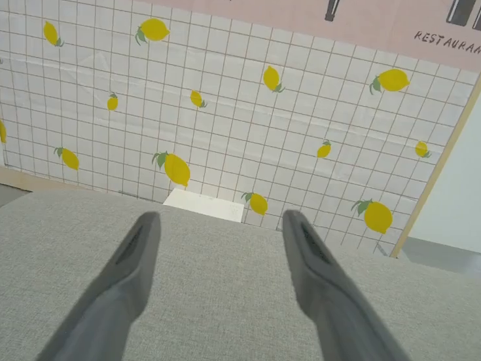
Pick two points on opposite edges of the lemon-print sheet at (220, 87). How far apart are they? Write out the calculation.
Physical size ≈ 47.3 cm
Edge pixels: (199, 192), (235, 19)
Size in the image = √((235 − 199)² + (192 − 19)²) = 177 px
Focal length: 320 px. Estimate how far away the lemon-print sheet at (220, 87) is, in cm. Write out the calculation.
Depth = focal length × physical size ÷ size in the image = 320 × 47.3 ÷ 177 = 85.5 cm
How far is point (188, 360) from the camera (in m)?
0.237
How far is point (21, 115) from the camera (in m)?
0.983
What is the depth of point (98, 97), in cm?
91.6
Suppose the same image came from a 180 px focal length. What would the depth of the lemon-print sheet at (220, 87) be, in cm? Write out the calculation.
Depth = focal length × physical size ÷ size in the image = 180 × 47.3 ÷ 177 = 48.1 cm
